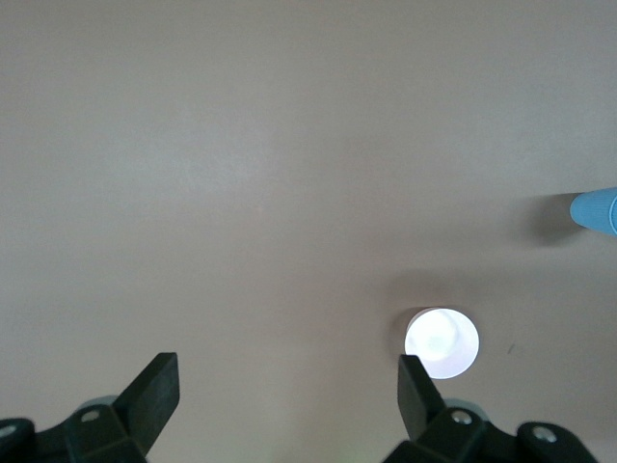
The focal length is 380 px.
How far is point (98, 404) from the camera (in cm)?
10.7
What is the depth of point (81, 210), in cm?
64.4
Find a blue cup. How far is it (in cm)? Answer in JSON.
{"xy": [594, 207], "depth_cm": 54.3}
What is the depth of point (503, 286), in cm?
62.7
